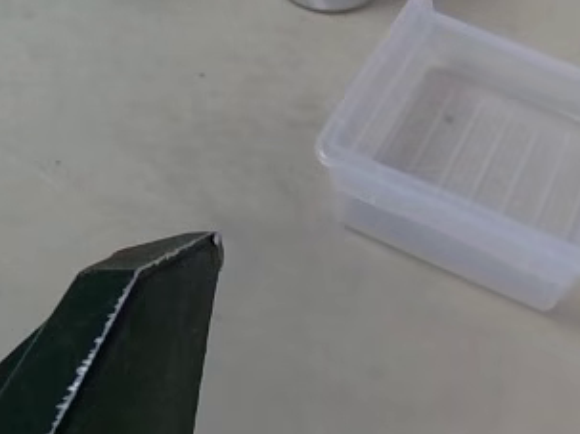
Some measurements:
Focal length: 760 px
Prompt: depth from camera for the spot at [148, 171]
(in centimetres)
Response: The camera is 29.4 cm from the spot at [148, 171].

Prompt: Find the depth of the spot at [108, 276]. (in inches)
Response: Roughly 3.2 in.

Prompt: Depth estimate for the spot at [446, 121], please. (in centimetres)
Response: Around 30.9 cm.

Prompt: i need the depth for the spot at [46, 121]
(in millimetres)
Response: Approximately 307 mm.

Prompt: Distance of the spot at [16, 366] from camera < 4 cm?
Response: no

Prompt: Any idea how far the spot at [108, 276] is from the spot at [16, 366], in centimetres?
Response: My estimate is 1.3 cm.

